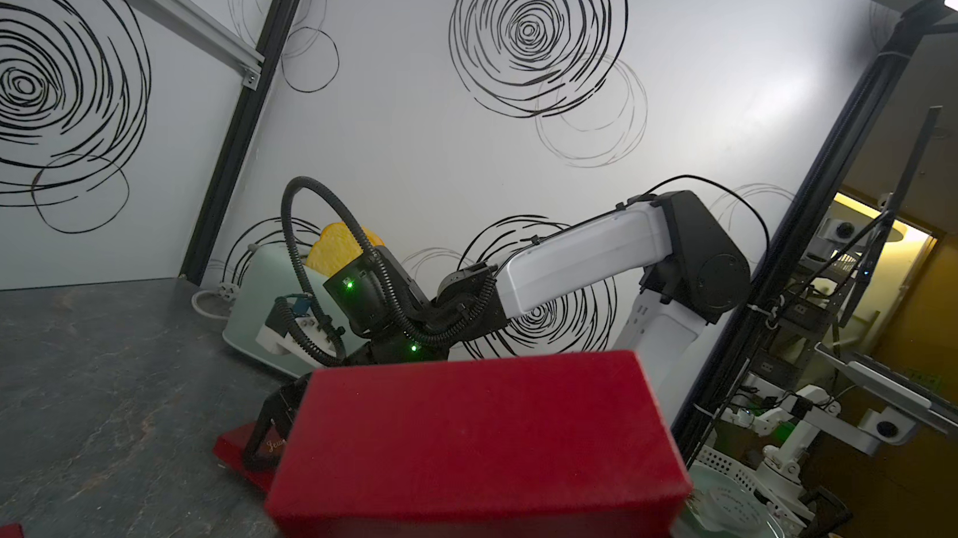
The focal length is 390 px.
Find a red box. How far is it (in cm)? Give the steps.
Pixel: (478, 495)
Opposite edges: (267, 509), (689, 483)
Size in pixels = sqrt((689 - 267)^2 + (509 - 483)^2) = 423 px
True size: about 7.2 cm
Distance from the camera = focal length * true size / size in pixels = 390 * 7.2 / 423 = 6.6 cm
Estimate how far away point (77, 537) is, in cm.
28.8
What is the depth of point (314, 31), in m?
0.73
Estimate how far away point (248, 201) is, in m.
0.79
